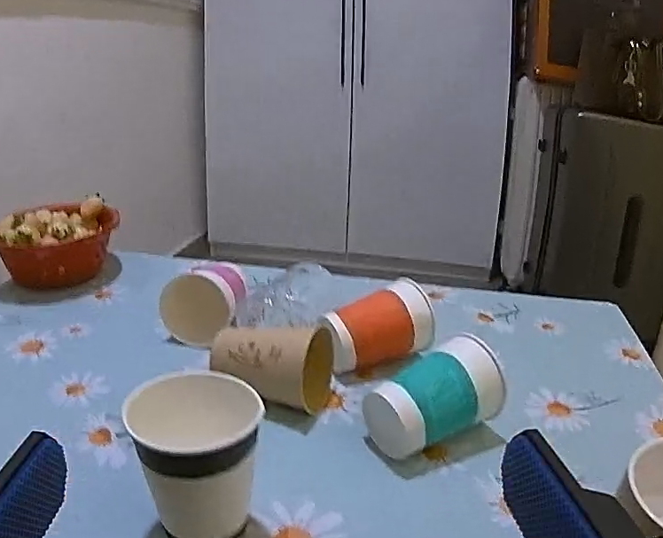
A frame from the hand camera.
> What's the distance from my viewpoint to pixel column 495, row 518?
approx. 32.2 cm
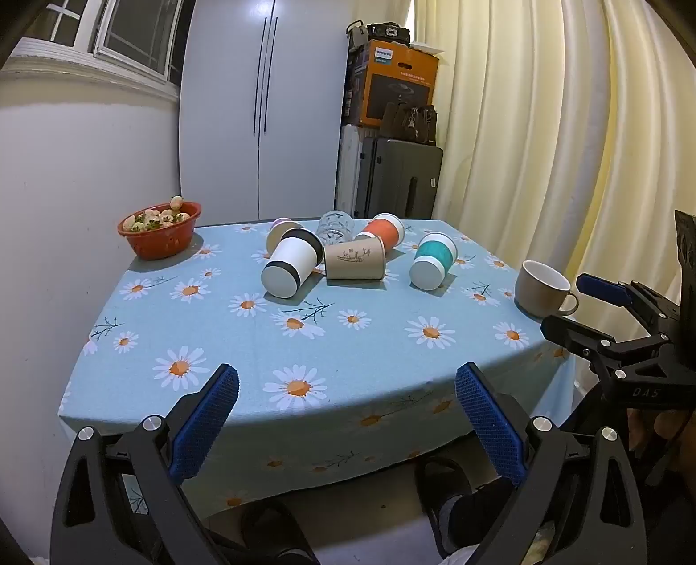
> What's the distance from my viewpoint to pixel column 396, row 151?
approx. 122.8 cm
